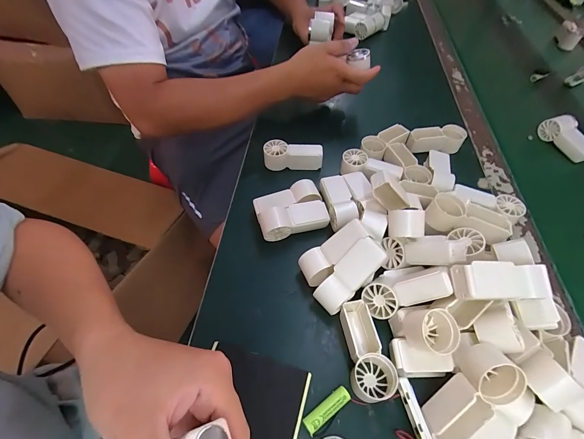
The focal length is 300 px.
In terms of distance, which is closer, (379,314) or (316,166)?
(379,314)

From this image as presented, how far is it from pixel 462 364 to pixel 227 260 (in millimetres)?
287

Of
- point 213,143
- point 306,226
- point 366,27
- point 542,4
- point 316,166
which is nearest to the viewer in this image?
point 306,226

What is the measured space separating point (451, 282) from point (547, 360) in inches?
4.11

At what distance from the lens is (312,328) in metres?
0.343

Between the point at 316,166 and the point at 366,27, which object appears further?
the point at 366,27

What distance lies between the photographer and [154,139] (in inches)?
27.66

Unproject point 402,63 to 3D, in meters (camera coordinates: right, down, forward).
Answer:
(0.454, -0.642, 1.237)

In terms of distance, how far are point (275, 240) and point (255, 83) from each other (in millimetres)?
277

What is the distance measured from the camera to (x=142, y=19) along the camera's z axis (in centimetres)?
45.9

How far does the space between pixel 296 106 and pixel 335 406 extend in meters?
0.477

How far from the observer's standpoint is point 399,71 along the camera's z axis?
1249 millimetres

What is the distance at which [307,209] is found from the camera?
415 mm

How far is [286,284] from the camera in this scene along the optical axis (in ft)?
1.226

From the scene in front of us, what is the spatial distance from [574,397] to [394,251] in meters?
0.193

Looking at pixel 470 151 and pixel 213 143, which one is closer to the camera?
pixel 470 151

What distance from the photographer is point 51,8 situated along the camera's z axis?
421 mm

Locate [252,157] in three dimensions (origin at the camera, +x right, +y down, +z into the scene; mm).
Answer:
(-69, -108, 523)

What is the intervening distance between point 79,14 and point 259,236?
1.319ft

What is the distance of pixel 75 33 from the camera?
1.435 feet

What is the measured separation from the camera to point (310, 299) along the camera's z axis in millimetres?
365

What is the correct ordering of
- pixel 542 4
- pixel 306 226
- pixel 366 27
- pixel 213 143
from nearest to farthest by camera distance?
pixel 306 226, pixel 213 143, pixel 366 27, pixel 542 4

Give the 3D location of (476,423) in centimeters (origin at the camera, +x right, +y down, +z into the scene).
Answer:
(16.0, 17.6, 26.0)
